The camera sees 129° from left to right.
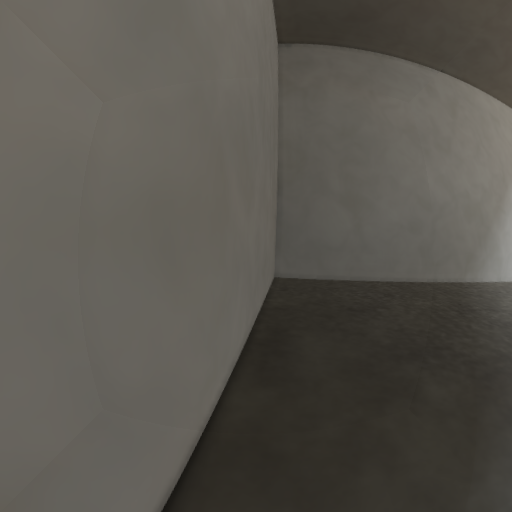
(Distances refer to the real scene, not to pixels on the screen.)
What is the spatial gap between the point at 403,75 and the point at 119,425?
164.52 inches

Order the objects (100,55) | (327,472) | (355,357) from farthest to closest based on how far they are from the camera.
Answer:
(355,357)
(327,472)
(100,55)

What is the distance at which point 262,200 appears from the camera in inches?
48.07

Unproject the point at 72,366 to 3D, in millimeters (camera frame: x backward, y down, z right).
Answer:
(-118, 84, -140)

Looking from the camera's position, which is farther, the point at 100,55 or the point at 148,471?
the point at 148,471

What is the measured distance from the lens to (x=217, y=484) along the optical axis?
0.809 feet

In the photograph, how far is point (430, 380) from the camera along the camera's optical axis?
0.500 m

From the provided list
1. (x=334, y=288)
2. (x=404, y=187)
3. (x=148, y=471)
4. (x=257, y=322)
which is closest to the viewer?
(x=148, y=471)

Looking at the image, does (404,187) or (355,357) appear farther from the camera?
(404,187)

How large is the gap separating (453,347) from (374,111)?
9.363 feet

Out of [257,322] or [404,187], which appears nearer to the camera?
[257,322]

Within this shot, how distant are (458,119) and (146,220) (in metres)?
4.204

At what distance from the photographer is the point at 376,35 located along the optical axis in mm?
1764

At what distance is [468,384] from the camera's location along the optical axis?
0.410 meters

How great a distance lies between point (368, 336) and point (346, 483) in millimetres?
768

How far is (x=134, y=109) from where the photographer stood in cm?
17.2

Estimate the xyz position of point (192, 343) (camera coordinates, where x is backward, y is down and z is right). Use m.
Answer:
(-0.358, 0.150, -0.109)

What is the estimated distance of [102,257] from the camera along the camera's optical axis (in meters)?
0.162

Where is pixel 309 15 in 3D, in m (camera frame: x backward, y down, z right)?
(-1.689, -3.137, 0.698)

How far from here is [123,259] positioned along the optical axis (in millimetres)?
191

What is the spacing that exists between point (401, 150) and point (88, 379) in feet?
10.587

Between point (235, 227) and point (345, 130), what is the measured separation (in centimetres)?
251.6

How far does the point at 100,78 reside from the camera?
116 mm
